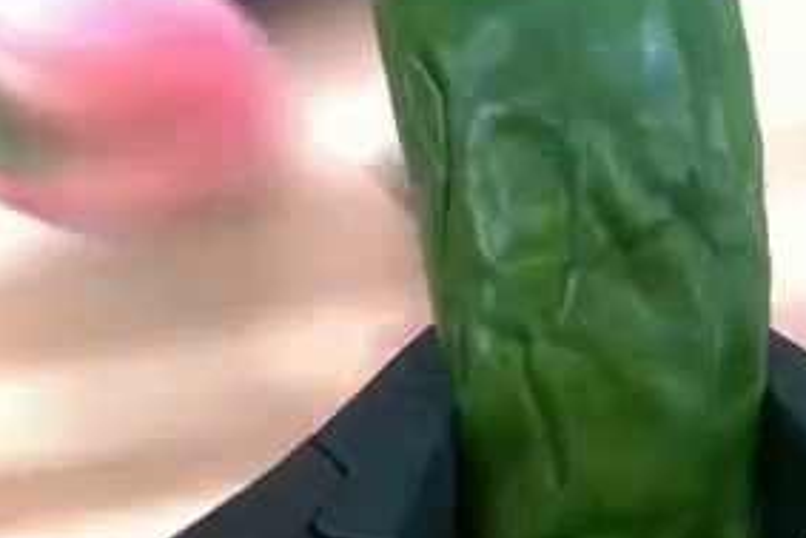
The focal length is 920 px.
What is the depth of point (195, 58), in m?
0.223
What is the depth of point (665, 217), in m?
0.076
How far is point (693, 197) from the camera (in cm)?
7.7
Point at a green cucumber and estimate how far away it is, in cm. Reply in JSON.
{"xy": [568, 115], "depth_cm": 7.6}
